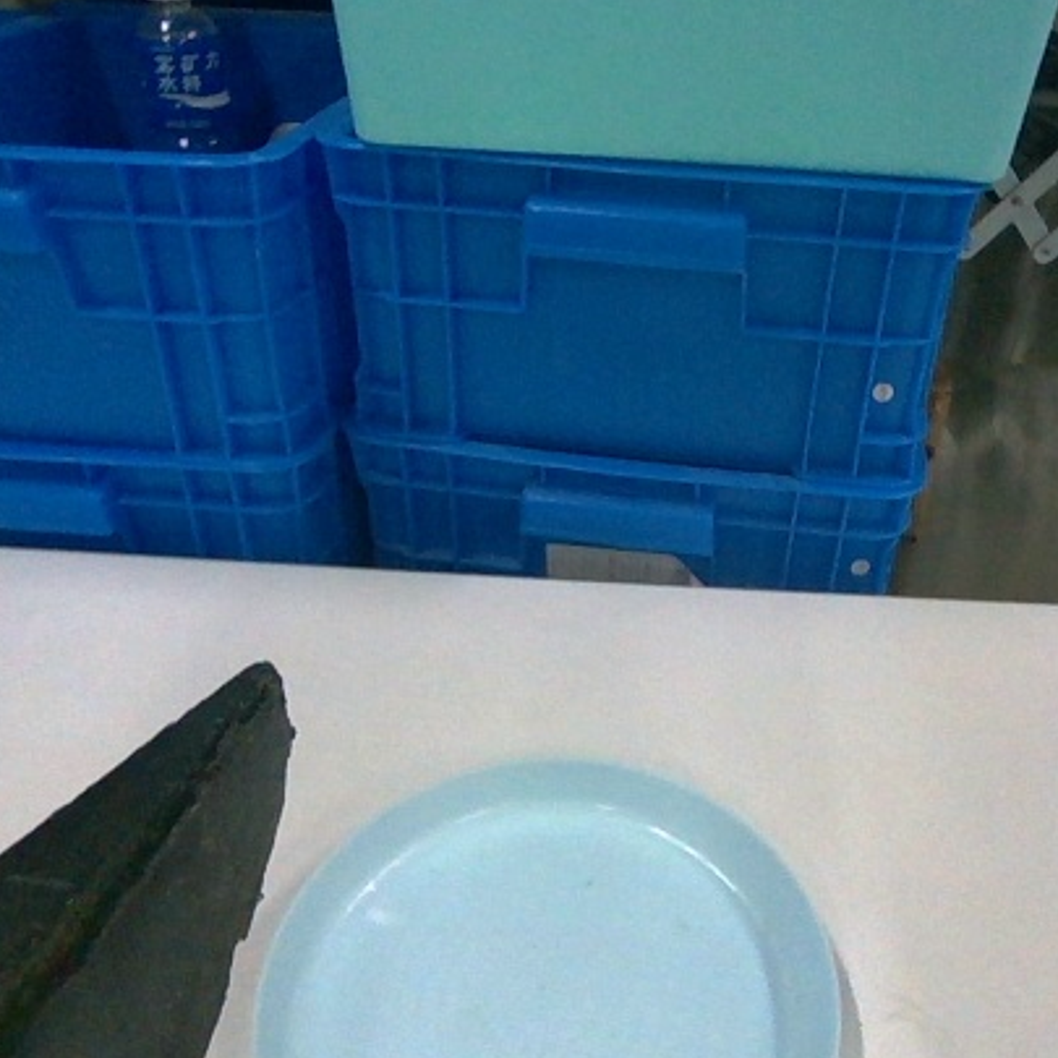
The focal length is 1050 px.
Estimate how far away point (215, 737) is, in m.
0.085
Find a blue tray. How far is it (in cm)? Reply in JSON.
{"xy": [552, 931], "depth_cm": 36.8}
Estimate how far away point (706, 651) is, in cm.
51.0
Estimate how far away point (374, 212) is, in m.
0.508
